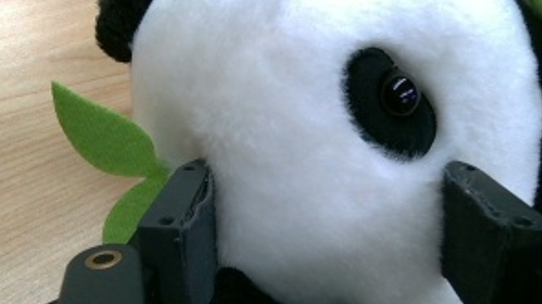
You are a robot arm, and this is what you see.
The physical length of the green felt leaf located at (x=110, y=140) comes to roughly 3 centimeters.
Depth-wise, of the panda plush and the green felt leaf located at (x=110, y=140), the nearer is the panda plush.
